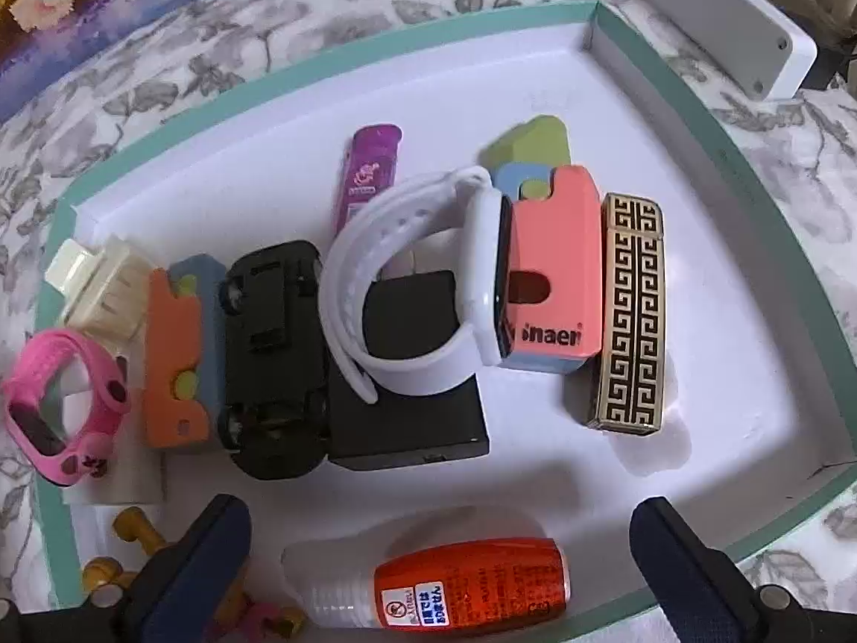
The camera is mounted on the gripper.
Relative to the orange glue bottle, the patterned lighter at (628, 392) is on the right in the image.
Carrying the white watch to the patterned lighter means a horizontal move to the right in the frame.
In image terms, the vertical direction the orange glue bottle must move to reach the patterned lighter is up.
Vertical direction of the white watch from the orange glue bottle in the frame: up
